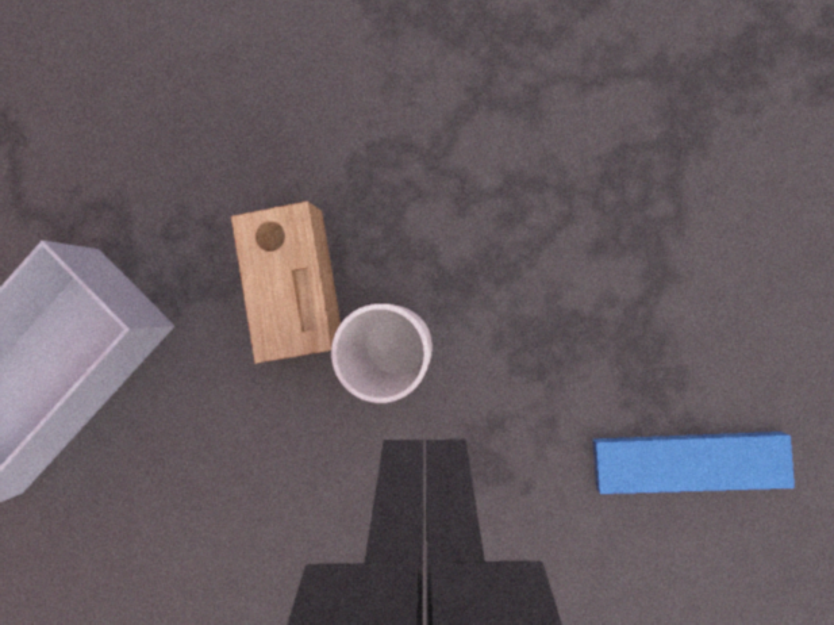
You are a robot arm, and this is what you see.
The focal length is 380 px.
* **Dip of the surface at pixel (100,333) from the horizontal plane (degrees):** 0
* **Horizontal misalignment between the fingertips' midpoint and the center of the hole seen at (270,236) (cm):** 11.6
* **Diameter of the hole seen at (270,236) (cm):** 1.5
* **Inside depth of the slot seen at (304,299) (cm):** 0.4
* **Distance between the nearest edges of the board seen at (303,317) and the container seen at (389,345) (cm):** 1.0
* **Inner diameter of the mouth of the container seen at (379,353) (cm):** 3.7
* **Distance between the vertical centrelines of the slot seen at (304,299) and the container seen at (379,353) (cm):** 4.9
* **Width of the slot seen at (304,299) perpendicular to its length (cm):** 0.8
